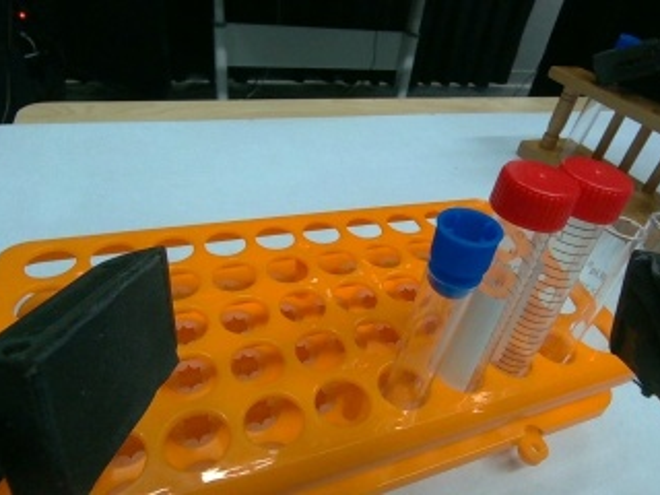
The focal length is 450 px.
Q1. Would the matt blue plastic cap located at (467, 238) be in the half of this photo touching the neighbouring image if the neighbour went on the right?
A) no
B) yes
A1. B

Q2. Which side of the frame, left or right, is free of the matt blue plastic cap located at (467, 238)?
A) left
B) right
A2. A

